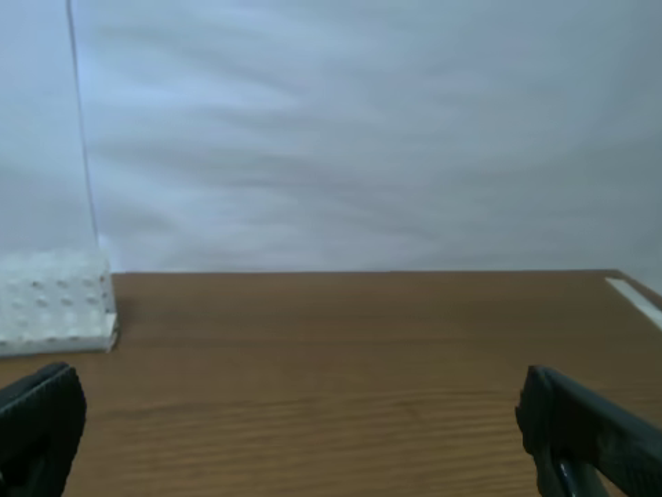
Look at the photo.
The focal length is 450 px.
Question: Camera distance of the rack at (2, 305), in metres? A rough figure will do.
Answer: Its depth is about 0.40 m.

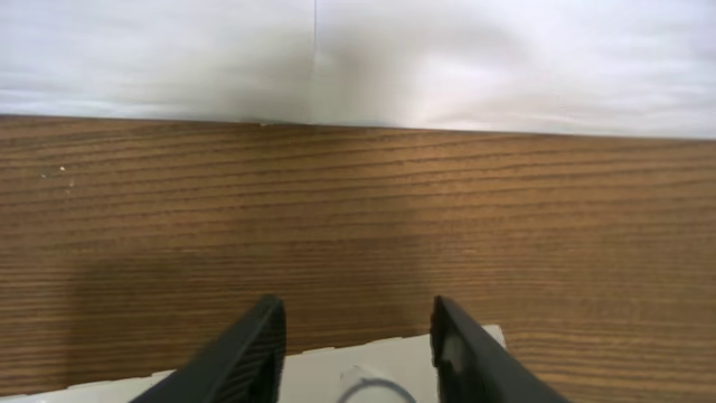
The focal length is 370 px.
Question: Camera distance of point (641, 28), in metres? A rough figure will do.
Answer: Its depth is about 0.19 m.

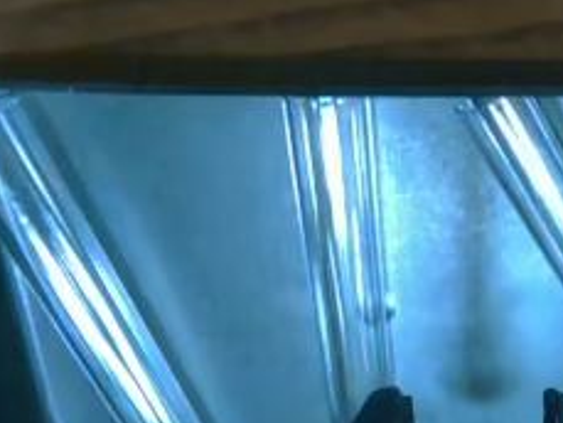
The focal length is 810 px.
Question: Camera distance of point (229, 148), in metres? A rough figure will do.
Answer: Its depth is about 0.17 m.

